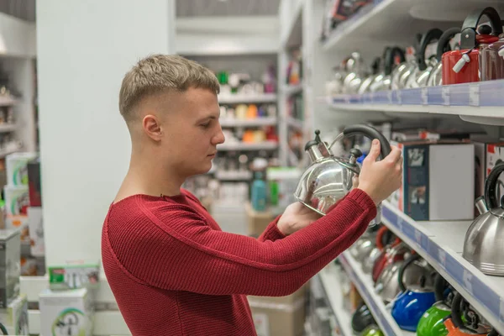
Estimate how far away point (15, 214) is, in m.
2.773
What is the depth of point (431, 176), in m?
2.045
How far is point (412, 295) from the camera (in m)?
2.121
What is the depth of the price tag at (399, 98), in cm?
197.2
